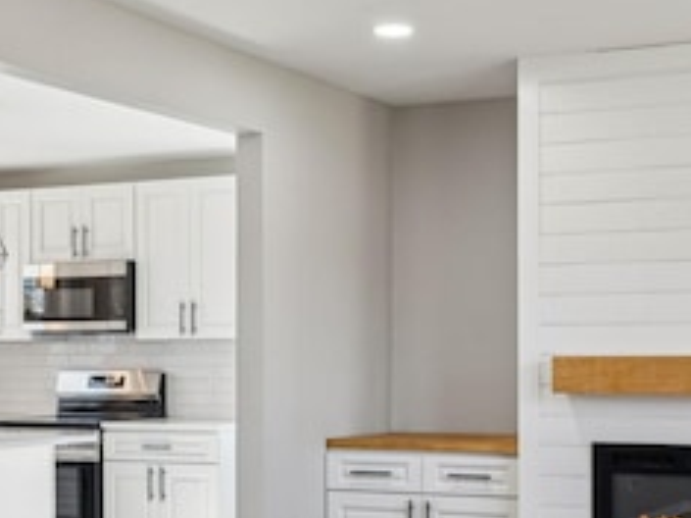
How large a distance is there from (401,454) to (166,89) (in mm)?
1850

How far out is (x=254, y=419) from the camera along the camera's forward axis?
551cm

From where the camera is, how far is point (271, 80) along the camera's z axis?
5.62 metres

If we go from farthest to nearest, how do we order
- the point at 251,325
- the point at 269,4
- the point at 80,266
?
the point at 80,266 → the point at 251,325 → the point at 269,4

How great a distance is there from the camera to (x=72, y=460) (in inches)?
308

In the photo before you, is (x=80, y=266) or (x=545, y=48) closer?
(x=545, y=48)

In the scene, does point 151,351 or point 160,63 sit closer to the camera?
point 160,63

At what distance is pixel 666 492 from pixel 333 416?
1557mm

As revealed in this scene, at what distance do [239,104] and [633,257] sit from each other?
164 cm

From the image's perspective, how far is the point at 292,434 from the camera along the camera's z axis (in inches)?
223

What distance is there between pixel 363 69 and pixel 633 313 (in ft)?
4.97

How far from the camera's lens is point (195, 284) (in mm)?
7802

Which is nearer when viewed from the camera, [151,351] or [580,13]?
[580,13]

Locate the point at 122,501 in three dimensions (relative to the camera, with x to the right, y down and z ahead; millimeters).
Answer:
(-1247, 1358, 7599)

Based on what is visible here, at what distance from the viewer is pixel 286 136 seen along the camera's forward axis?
5.71 m

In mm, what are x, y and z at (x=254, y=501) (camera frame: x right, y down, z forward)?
(-370, 988, 5503)

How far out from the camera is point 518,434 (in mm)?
5489

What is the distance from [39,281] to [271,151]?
3091 millimetres

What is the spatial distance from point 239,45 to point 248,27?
0.29 m

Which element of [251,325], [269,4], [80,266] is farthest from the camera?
[80,266]

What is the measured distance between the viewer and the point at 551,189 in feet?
17.8

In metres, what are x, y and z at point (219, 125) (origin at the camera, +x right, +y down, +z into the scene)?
(-0.48, -0.51, 5.33)

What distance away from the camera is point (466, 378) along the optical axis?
6.31m
